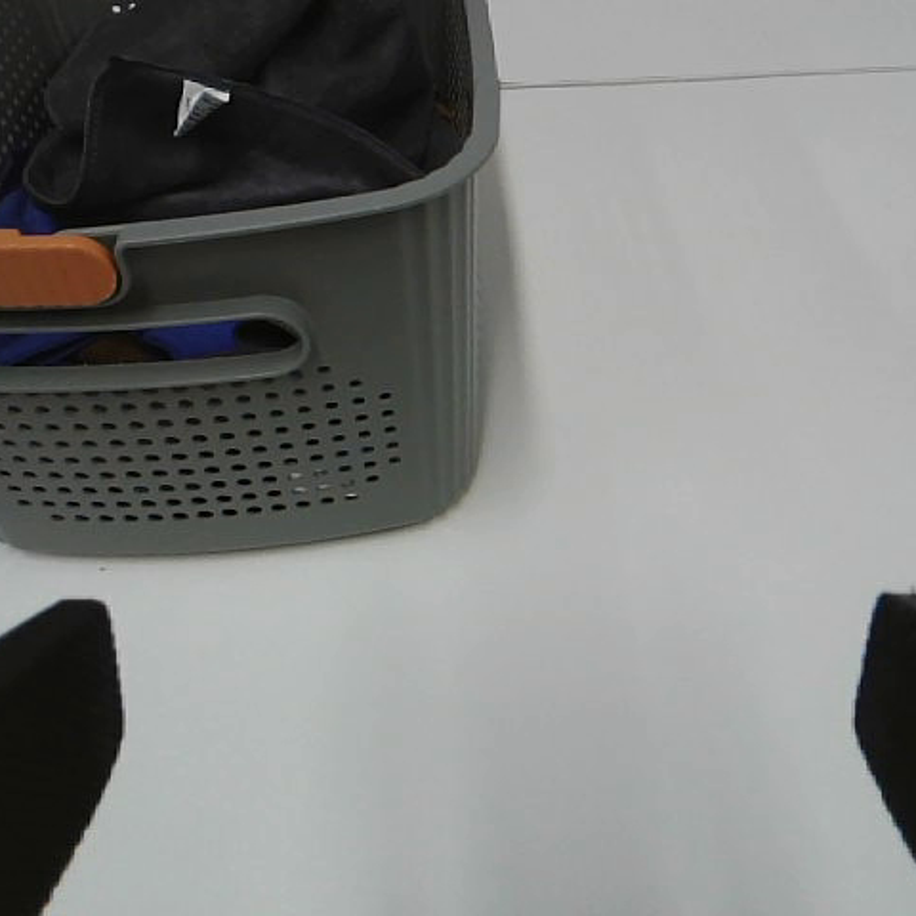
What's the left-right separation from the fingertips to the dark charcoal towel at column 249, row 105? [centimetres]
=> Should be 11.3 cm left.
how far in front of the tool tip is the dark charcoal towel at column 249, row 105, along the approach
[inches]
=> 15.4 in more.
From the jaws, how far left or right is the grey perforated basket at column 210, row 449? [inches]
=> 4.1 in left, approximately.
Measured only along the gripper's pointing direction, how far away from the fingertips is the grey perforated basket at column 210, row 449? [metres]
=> That'd be 0.234 m.
